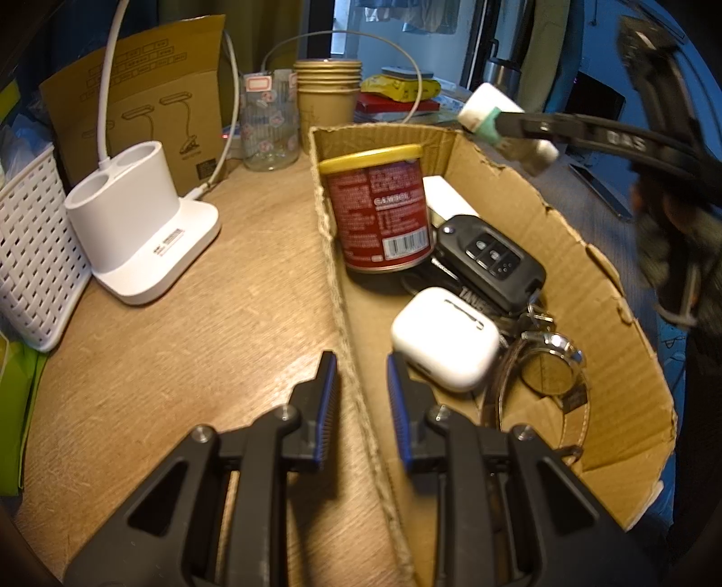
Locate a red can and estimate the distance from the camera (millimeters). <384, 207>, 129 mm
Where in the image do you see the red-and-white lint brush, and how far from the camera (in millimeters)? Not in frame.
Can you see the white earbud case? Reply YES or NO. YES.
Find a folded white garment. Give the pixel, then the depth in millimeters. No folded white garment visible.
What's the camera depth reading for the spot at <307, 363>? 133 mm.
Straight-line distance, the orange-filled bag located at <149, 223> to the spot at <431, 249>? No orange-filled bag in view.
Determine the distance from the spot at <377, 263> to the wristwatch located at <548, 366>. 104 mm.
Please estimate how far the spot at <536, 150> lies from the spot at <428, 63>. 2473 mm.
